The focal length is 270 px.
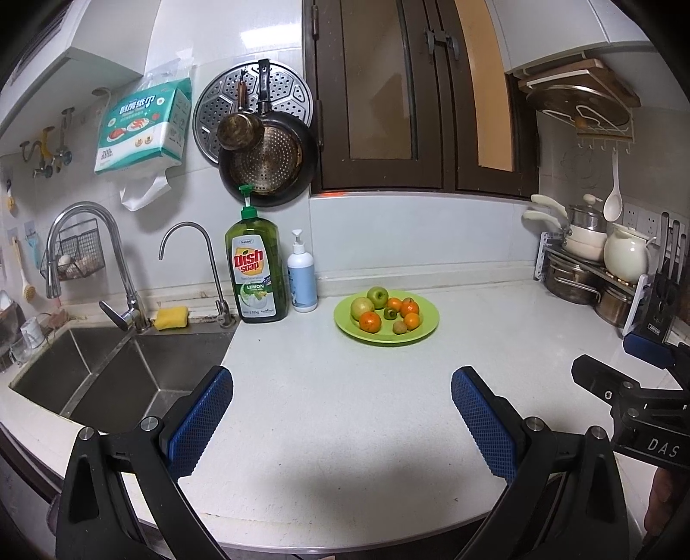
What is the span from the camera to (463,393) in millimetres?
94

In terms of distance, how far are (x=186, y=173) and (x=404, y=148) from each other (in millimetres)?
574

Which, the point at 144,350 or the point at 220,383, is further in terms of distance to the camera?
the point at 144,350

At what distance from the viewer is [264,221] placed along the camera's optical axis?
0.514m

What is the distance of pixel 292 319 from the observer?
58.2cm

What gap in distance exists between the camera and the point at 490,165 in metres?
0.655

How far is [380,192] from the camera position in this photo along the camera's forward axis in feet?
2.080

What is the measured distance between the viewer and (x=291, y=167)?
1.689ft

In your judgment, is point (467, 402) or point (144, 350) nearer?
point (467, 402)

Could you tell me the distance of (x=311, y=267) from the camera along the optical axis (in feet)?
1.869

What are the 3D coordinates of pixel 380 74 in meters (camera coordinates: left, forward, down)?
(-0.105, 0.537, -0.597)

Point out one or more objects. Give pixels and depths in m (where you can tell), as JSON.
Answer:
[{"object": "dish soap bottle", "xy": [258, 276], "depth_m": 0.519}, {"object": "green plate", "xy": [425, 330], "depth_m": 0.483}, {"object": "steel sink", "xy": [117, 371]}, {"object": "pot rack", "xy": [595, 276]}, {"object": "pale pear-like fruit", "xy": [361, 307], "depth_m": 0.529}, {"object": "white pump bottle", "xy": [302, 278], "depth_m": 0.568}]

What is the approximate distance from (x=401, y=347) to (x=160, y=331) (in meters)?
0.587

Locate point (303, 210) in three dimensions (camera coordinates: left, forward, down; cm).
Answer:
(9.1, 60.0, -19.4)

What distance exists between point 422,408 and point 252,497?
0.248 metres

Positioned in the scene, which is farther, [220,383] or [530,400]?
[530,400]

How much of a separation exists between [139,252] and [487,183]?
104.3 centimetres

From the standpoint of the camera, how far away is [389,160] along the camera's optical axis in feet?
2.071
